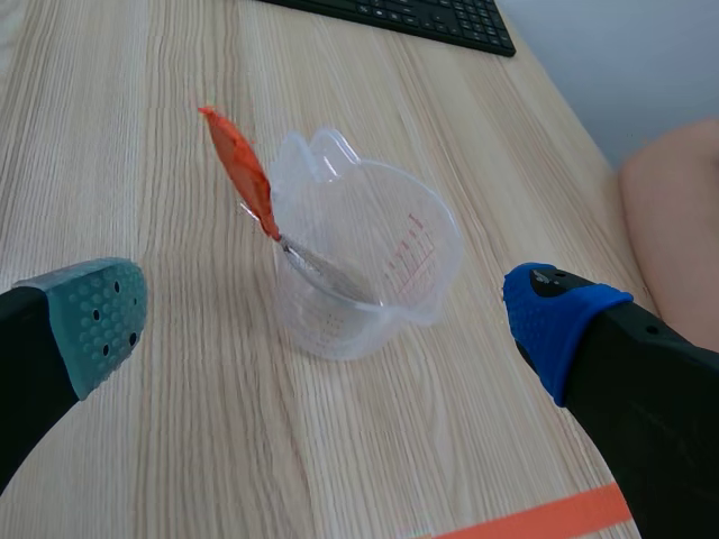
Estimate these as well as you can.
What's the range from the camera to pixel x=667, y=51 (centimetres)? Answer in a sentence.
Pixel x=667, y=51 has a depth from the camera of 60.5cm.
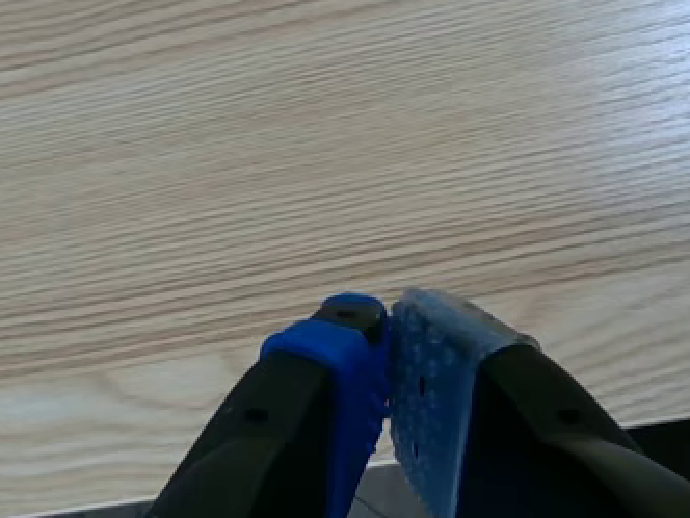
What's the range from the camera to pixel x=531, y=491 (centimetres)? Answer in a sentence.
Pixel x=531, y=491 has a depth from the camera of 8.7cm.
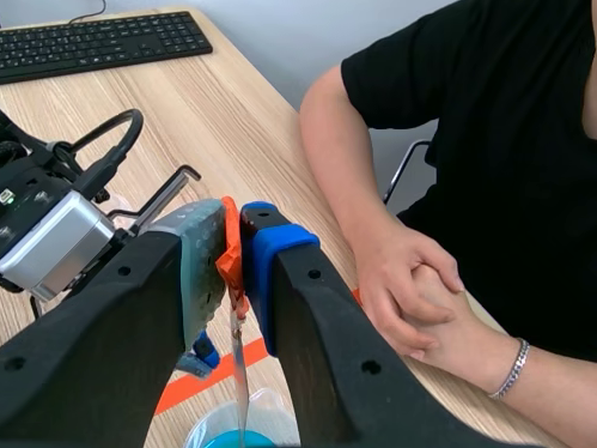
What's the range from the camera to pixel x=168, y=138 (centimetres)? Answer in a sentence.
Pixel x=168, y=138 has a depth from the camera of 63.0cm.
